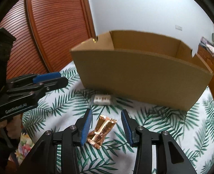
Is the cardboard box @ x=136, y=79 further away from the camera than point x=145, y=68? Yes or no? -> Yes.
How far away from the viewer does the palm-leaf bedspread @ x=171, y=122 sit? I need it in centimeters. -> Estimated at 14.0 centimeters.
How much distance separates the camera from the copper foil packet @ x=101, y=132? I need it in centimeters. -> Depth: 14.6 centimeters.
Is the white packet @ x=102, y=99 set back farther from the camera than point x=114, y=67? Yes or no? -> Yes.
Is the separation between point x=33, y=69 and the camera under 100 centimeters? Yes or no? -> Yes.
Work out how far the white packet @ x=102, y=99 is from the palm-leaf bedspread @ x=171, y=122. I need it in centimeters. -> Roughly 17.1 centimeters.
